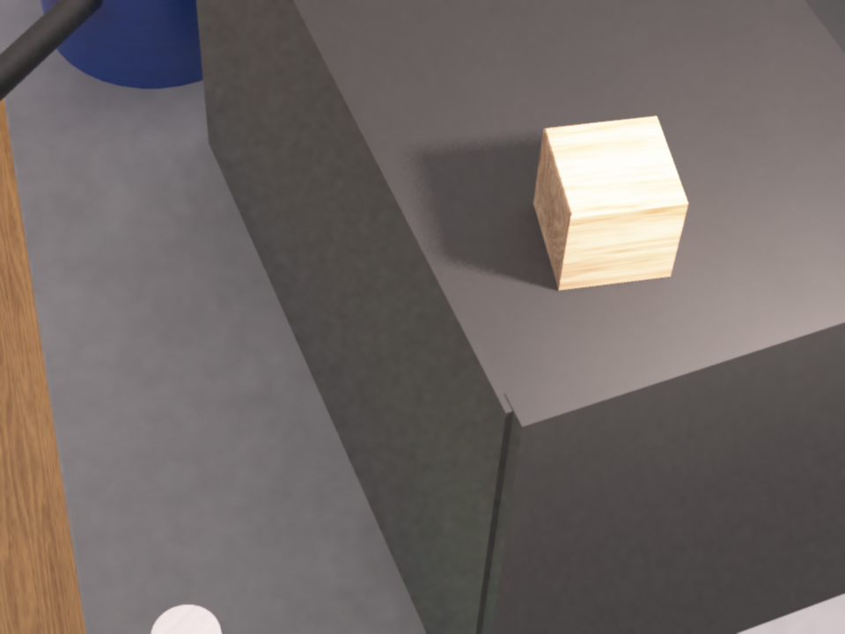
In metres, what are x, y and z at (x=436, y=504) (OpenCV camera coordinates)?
(0.007, 0.096, 0.894)

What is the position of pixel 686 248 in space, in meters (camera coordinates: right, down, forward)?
(0.119, -0.031, 0.788)

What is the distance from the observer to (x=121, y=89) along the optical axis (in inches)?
49.44

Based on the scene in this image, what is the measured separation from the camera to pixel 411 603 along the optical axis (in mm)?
1017

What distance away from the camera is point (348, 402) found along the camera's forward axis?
1029 mm

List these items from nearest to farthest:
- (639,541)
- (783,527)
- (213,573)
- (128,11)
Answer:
(639,541), (783,527), (213,573), (128,11)

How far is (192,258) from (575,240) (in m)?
0.475

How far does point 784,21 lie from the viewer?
88.0cm

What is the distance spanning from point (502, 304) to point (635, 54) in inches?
6.79

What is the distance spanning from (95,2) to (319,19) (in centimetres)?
36.4

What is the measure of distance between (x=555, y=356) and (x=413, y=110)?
6.12 inches

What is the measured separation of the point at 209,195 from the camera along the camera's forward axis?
1.199m

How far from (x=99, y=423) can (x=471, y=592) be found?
0.314 meters

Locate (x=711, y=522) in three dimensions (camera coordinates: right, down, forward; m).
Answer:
(0.145, 0.103, 0.877)

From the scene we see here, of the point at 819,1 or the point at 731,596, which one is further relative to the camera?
the point at 819,1

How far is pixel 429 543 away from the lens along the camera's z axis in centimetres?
93.4

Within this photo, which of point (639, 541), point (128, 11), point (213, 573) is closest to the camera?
point (639, 541)

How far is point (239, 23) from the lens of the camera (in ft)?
3.323

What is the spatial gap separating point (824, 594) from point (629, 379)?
342mm

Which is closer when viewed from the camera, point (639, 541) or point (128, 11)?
point (639, 541)

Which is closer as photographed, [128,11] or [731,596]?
[731,596]

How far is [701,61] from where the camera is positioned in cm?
86.1

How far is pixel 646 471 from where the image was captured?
80.4 centimetres
